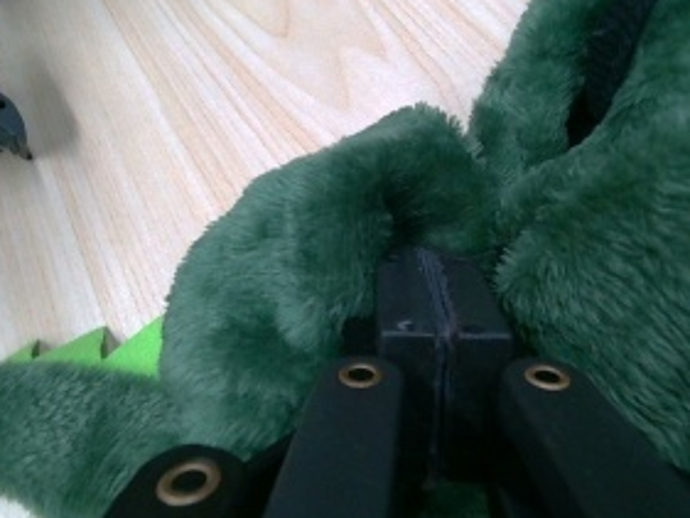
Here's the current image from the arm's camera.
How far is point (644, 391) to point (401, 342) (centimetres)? It comes to 4.2 centimetres.
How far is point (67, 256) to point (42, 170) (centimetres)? It comes to 3.7 centimetres.
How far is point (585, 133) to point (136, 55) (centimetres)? It comes to 16.0 centimetres.
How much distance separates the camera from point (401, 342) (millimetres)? 74 millimetres from the camera.
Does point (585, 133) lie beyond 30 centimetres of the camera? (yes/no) No.
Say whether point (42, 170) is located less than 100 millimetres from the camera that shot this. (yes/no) No.
